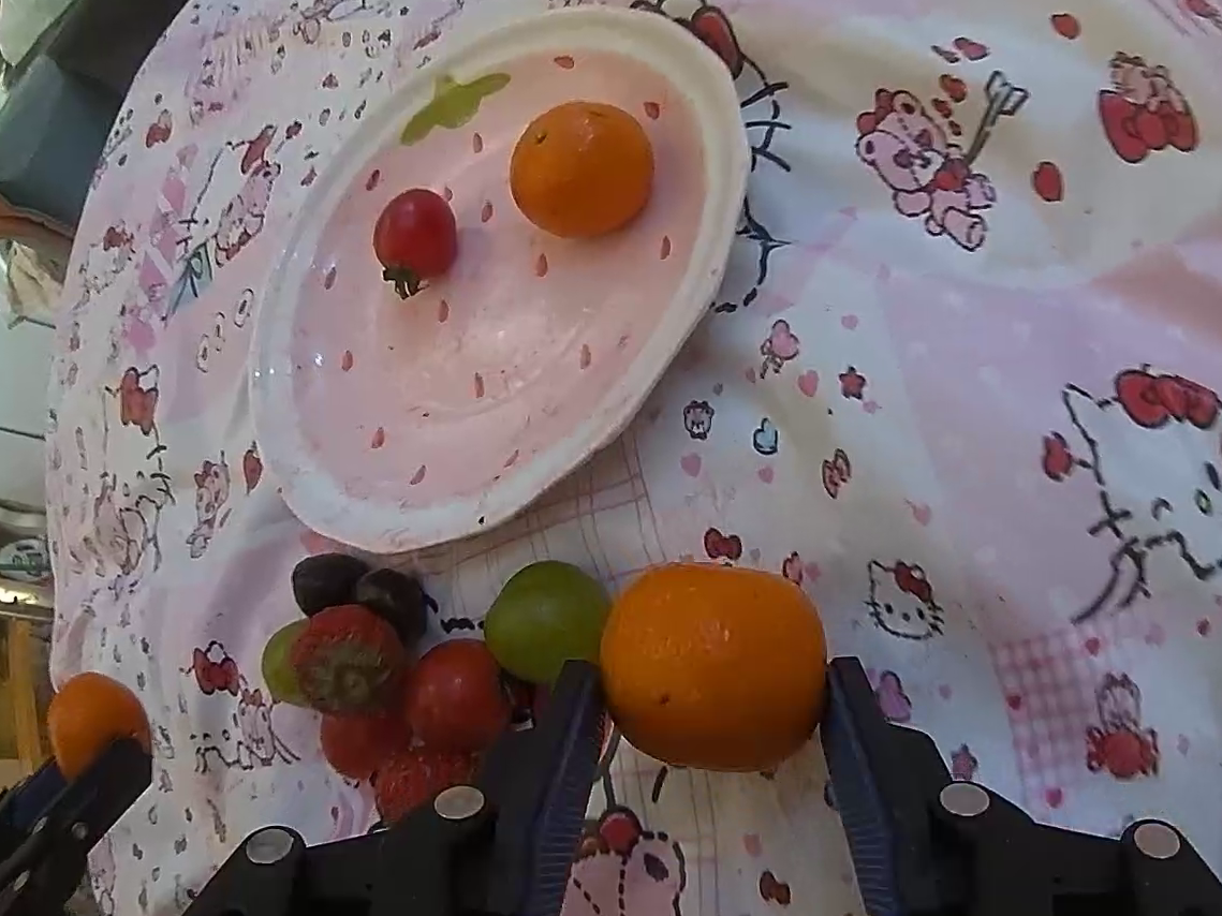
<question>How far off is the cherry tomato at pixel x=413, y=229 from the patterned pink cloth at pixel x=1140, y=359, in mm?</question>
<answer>215 millimetres</answer>
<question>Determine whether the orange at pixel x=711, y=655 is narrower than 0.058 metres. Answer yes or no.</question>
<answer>Yes</answer>
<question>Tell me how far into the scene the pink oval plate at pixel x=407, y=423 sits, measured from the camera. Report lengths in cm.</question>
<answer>20.5 centimetres</answer>
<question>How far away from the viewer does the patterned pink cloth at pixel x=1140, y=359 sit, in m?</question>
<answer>0.122 metres</answer>
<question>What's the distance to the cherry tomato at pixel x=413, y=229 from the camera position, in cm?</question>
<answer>19.1 centimetres</answer>
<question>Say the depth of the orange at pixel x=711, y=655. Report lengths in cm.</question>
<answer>10.7 centimetres</answer>
